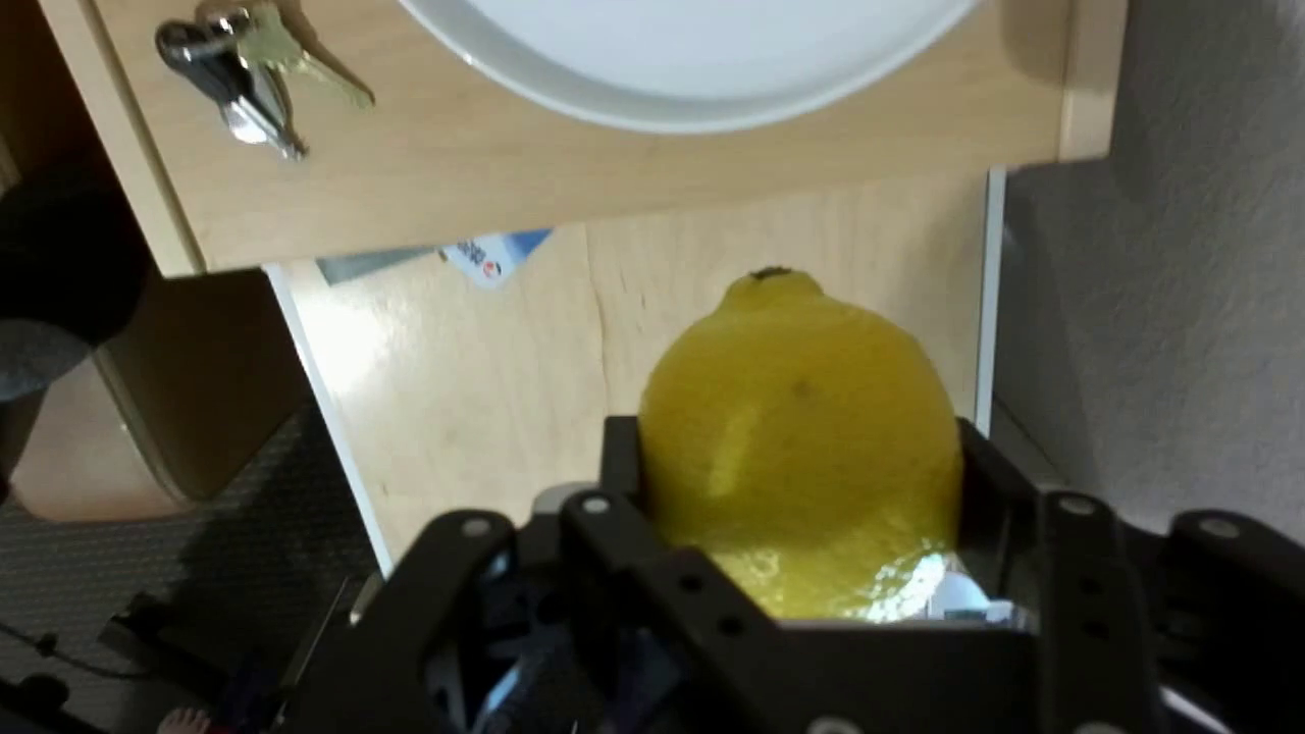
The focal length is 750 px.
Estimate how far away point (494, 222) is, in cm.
30.5
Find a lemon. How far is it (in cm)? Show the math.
Pixel: (799, 436)
Edge pixels: (662, 356), (951, 548)
Size in pixels = sqrt((951 - 662)^2 + (548 - 356)^2) = 347 px
Real size: about 6.4 cm
Distance from the camera = focal length * real size / size in pixels = 750 * 6.4 / 347 = 13.8 cm
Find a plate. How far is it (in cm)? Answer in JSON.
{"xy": [681, 67], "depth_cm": 26.9}
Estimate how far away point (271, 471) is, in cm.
121.9
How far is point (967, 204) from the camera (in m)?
0.334
